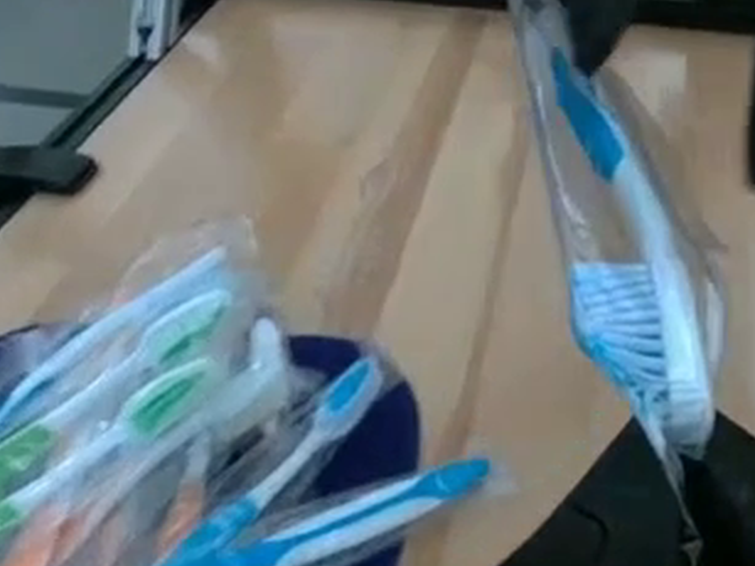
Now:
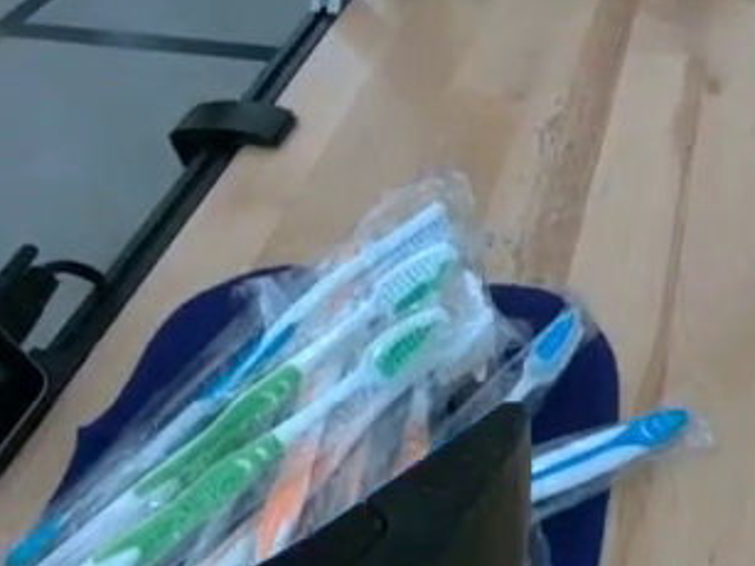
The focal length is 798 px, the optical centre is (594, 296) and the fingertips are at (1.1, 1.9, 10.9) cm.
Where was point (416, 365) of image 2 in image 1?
[183, 420]
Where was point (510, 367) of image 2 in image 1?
[297, 420]
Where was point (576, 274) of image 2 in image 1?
[385, 323]
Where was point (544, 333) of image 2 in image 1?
[335, 384]
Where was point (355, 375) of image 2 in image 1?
[110, 433]
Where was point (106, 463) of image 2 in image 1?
out of view
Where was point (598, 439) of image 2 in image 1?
[390, 492]
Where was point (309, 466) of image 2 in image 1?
[54, 534]
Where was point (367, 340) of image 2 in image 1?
[130, 395]
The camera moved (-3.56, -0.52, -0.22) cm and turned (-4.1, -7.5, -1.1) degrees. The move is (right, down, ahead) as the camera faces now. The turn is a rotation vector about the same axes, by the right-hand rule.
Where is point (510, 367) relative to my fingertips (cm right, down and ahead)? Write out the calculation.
Match in image 1: (297, 420)
Lens distortion: small
Corrected for the turn = (297, 420) rotated by (4.1, 7.5, 1.1) degrees = (411, 354)
Parallax in x = 411 − 510 = -99 px
Pixels from centre = 411 − 594 = -183 px
Depth = (focal length × move right − pixels from centre × move ahead) ÷ parallax = (798 × (-3.56) − (-183) × (-0.22)) ÷ (-99) = (-2840.88 − 40.26) ÷ (-99) = -2881.14 ÷ (-99) = 29.1 cm
Right of the camera = (x − centre x) × depth ÷ focal length = (510 − 594) × 29.1 ÷ 798 = -3.1 cm
Down from the camera = (y − centre y) × depth ÷ focal length = (367 − 296) × 29.1 ÷ 798 = 2.6 cm
Offset = (right, down, depth) − fingertips = (-3.1, 2.6, 29.1) − (1.1, 1.9, 10.9) = (-4.2, 0.7, 18.2) cm
Would the fingertips close on that exact spot? no
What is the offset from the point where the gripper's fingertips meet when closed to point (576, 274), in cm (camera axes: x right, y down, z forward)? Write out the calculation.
Match in image 1: (385, 323)
Lens distortion: small
Corrected for the turn = (385, 323) rotated by (4.1, 7.5, 1.1) degrees = (494, 263)
Parallax in x = 494 − 576 = -82 px
Pixels from centre = 494 − 594 = -100 px
Depth = (focal length × move right − pixels from centre × move ahead) ÷ parallax = (798 × (-3.56) − (-100) × (-0.22)) ÷ (-82) = (-2840.88 − 22) ÷ (-82) = -2862.88 ÷ (-82) = 34.9 cm
Right of the camera = (x − centre x) × depth ÷ focal length = (576 − 594) × 34.9 ÷ 798 = -0.8 cm
Down from the camera = (y − centre y) × depth ÷ focal length = (274 − 296) × 34.9 ÷ 798 = -1.0 cm
Offset = (right, down, depth) − fingertips = (-0.8, -1.0, 34.9) − (1.1, 1.9, 10.9) = (-1.9, -2.9, 24.0) cm
Would the fingertips close on that exact spot? no
